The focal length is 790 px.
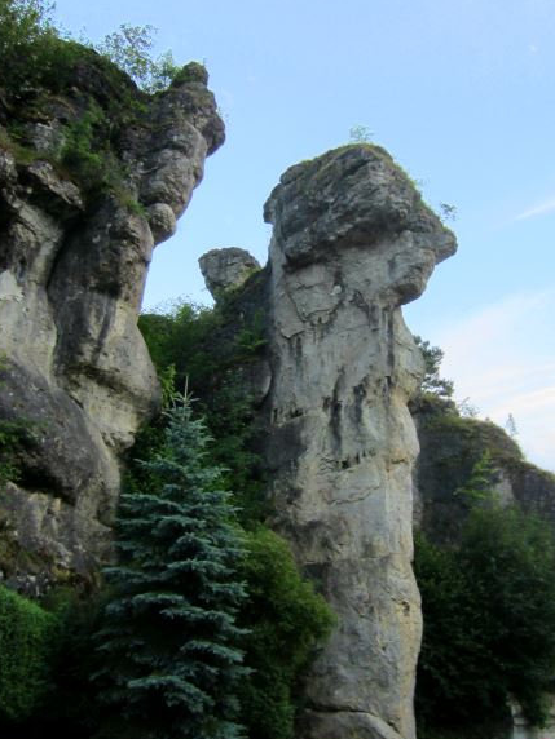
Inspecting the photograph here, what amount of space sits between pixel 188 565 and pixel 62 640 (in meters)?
2.87

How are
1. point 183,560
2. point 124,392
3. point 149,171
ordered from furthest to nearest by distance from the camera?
point 149,171 > point 124,392 > point 183,560

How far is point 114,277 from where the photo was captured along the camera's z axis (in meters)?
21.2

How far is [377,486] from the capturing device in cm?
2207

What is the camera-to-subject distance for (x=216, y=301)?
3073 centimetres

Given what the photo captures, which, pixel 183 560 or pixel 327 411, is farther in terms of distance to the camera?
pixel 327 411

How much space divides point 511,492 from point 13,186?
21.4 meters

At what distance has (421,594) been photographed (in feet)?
76.5

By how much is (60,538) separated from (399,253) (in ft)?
44.0

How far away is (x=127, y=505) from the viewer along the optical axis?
1507cm

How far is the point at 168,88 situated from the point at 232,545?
1887cm

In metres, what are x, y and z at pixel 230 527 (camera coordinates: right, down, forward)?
(-0.90, 3.06, 15.33)

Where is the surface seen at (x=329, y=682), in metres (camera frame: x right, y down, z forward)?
(1.31, 7.88, 19.98)

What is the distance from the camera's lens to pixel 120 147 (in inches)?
1004

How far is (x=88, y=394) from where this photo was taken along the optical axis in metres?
20.4

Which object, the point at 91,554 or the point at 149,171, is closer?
the point at 91,554

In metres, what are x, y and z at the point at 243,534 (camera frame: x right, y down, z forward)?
(-0.72, 3.52, 16.98)

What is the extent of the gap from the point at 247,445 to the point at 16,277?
8.95m

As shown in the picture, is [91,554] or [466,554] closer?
[91,554]

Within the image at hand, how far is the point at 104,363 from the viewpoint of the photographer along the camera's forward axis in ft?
67.6

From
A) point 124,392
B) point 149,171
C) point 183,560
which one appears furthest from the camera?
point 149,171

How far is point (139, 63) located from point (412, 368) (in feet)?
50.8

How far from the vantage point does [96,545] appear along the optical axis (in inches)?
711
